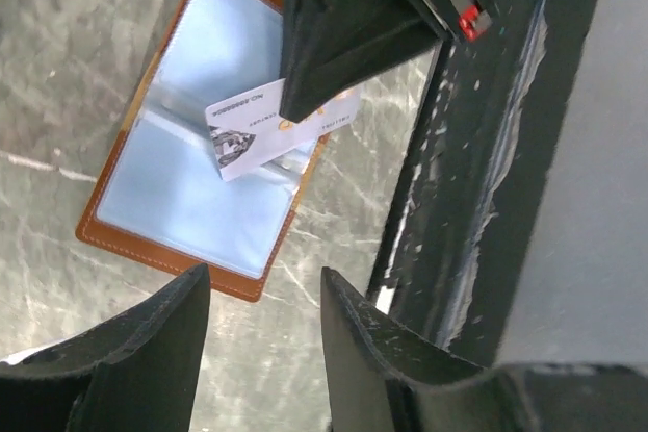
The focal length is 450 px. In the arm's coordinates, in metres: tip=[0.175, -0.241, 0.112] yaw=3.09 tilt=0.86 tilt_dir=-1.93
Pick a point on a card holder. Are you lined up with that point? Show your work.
Card holder: at (178, 219)
Going straight down, the gripper lands at: (209, 242)
Offset right in the picture ≈ -0.017 m
Offset up in the picture ≈ 0.013 m
Picture right, in the arm's axes = (cos(yaw), sin(yaw)) = (cos(3.09), sin(3.09)) = (-0.999, 0.052)
Picture up, in the arm's axes = (-sin(yaw), cos(yaw)) = (-0.052, -0.999)
Move = offset right × picture right + offset up × picture up = -0.017 × (-0.999, 0.052) + 0.013 × (-0.052, -0.999) = (0.016, -0.014) m
Target = tip + move = (0.175, -0.241) + (0.016, -0.014) = (0.191, -0.255) m
Length of the move = √(0.016² + (-0.014)²) = 0.021 m
Lined up (within 0.02 m)? 0.021 ≥ 0.02, so no
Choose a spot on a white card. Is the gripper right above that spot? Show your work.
White card: at (255, 135)
Going straight down, the gripper lands at: (209, 242)
Offset right in the picture ≈ 0.020 m
Offset up in the picture ≈ 0.057 m
Picture right, in the arm's axes = (cos(yaw), sin(yaw)) = (cos(3.09), sin(3.09)) = (-0.999, 0.052)
Picture up, in the arm's axes = (-sin(yaw), cos(yaw)) = (-0.052, -0.999)
Move = offset right × picture right + offset up × picture up = 0.020 × (-0.999, 0.052) + 0.057 × (-0.052, -0.999) = (-0.023, -0.056) m
Target = tip + move = (0.175, -0.241) + (-0.023, -0.056) = (0.152, -0.297) m
Length of the move = √((-0.023)² + (-0.056)²) = 0.061 m
Lined up (within 0.02 m)? 0.061 ≥ 0.02, so no
